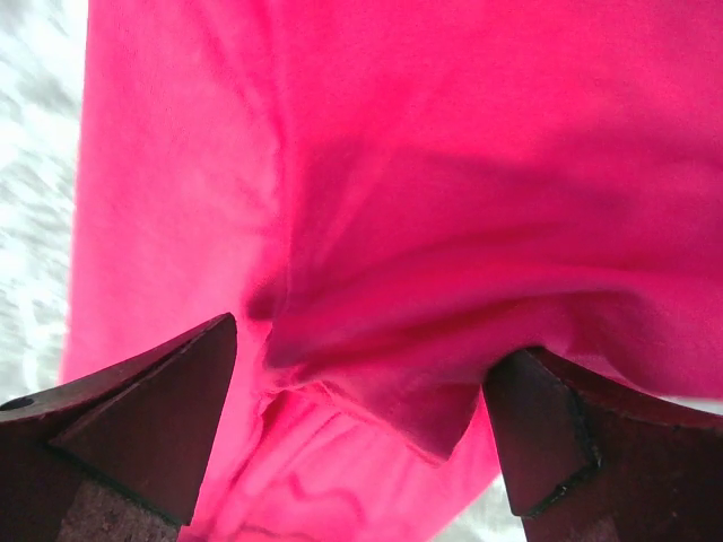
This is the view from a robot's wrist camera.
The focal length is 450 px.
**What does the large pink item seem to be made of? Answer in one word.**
Fabric

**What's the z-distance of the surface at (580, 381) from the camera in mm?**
88 millimeters.

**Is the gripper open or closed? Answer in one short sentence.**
The gripper is open, with a wide gap between its two fingers.

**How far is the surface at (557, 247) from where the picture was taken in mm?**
127 millimeters.

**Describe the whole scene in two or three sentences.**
A bright pink piece of fabric, possibly a garment, fills most of the view, with folds and a raised, bunched part near the gripper. Two dark gripper fingers reach in from the lower left and lower right. Beneath the fabric is a blurry, pale grey and white surface.

